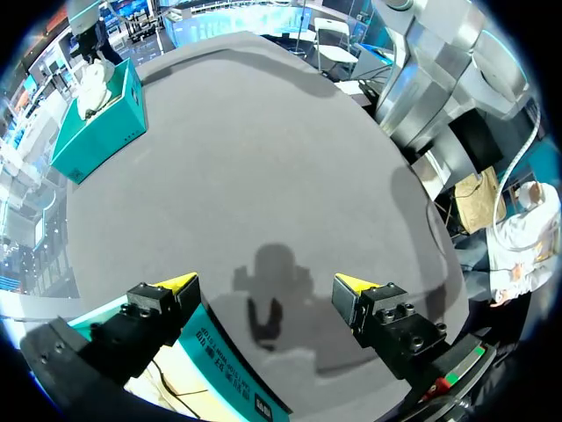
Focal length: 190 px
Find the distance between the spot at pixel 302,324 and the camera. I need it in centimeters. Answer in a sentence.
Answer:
The range from the camera to the spot at pixel 302,324 is 28.6 centimeters.
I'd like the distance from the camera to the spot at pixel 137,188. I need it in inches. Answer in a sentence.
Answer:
The z-distance from the camera to the spot at pixel 137,188 is 13.2 inches.
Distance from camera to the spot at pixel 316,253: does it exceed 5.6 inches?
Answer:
Yes
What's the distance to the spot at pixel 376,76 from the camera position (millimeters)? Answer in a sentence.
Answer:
The spot at pixel 376,76 appears at a camera distance of 849 millimeters.
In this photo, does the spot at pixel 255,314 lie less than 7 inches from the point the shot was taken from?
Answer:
No
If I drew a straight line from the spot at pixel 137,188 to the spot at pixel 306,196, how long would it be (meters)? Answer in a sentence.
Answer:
distance from the spot at pixel 137,188 to the spot at pixel 306,196 is roughly 0.375 meters
